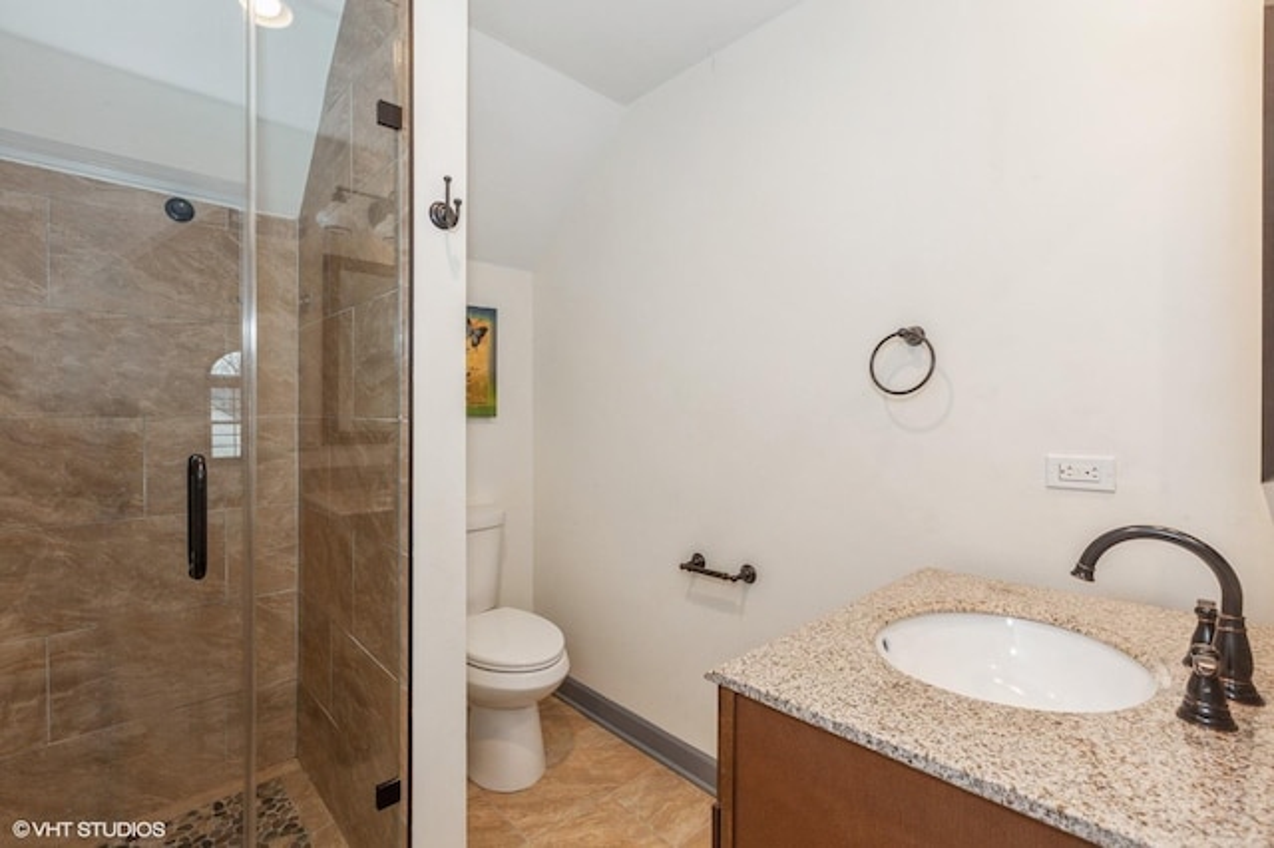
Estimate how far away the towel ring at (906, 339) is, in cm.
144.2
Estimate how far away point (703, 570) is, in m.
1.869
